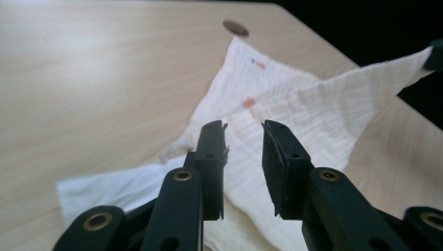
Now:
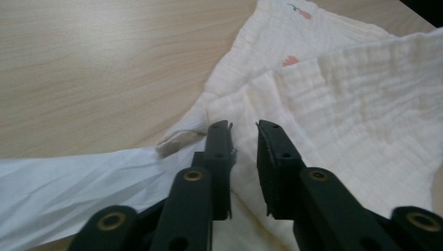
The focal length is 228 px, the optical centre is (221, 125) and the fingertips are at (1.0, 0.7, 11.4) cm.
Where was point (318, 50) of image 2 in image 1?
[269, 93]
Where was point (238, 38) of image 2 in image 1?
[212, 86]
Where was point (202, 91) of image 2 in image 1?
[188, 124]
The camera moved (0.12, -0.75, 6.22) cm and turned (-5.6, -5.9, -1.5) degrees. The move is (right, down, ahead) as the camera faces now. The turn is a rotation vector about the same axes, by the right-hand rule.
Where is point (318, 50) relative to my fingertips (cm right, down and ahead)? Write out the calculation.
Match in image 1: (269, 93)
Lens distortion: small
Corrected for the turn = (269, 93) rotated by (5.6, 5.9, 1.5) degrees = (297, 70)
Disparity in x = 297 - 318 = -21 px
Pixels from centre = 297 - 221 = 76 px
Depth = (focal length · move right - pixels from centre · move ahead) / disparity = (228 · 0.12 - 76 · 6.22) / (-21) = (27.36 - 472.72) / (-21) = -445.36 / (-21) = 21.2 cm
Right of the camera = (x - centre x) · depth / focal length = (318 - 221) · 21.2 / 228 = 9.0 cm
Down from the camera = (y - centre y) · depth / focal length = (50 - 125) · 21.2 / 228 = -7.0 cm
Offset = (right, down, depth) - fingertips = (9.0, -7.0, 21.2) - (1.0, 0.7, 11.4) = (8.0, -7.7, 9.8) cm
If I closed now, would that point be between the fingertips? no
